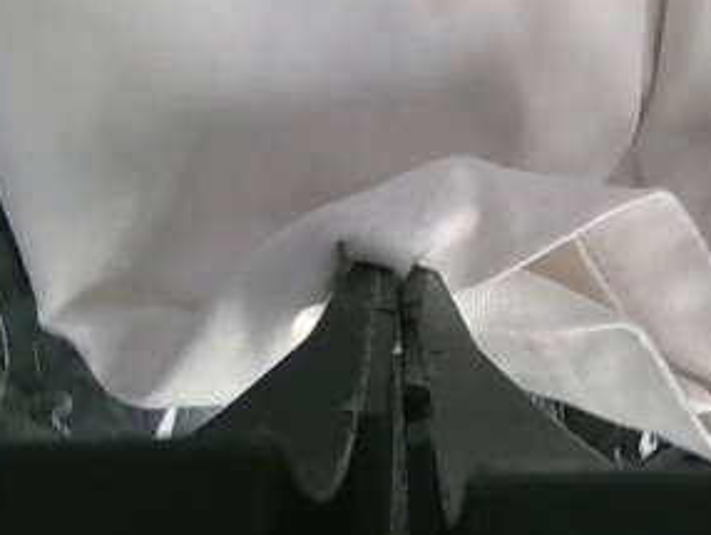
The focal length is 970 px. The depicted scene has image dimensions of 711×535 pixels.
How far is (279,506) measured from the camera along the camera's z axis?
1.52 inches

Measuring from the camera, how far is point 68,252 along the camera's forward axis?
0.163m

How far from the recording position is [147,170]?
0.162 m

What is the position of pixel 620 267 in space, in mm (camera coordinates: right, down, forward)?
(48, 0, 174)

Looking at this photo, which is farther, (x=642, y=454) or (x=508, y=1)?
(x=642, y=454)

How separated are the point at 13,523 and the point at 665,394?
160mm

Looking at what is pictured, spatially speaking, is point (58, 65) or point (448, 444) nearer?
point (448, 444)

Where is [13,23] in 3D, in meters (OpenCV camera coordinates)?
(-0.049, -0.035, 0.139)

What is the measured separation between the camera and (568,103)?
0.191 m

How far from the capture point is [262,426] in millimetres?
86

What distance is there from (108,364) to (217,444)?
139mm

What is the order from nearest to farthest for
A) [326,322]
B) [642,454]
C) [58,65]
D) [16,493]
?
[16,493], [326,322], [58,65], [642,454]

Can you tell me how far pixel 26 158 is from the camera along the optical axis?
15.2cm

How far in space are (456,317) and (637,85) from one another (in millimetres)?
100

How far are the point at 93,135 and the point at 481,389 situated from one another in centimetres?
8.6

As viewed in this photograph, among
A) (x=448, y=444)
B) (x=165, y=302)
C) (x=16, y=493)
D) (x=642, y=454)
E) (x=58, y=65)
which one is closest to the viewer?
(x=16, y=493)

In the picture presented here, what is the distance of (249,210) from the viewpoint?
6.86 inches

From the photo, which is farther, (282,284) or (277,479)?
(282,284)

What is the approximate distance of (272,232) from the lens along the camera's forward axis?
0.582 feet

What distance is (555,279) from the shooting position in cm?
18.3

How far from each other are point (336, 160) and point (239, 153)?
1.9 centimetres

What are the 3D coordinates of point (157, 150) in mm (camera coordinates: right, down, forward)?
(-32, -19, 161)

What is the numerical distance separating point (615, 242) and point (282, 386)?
92 millimetres
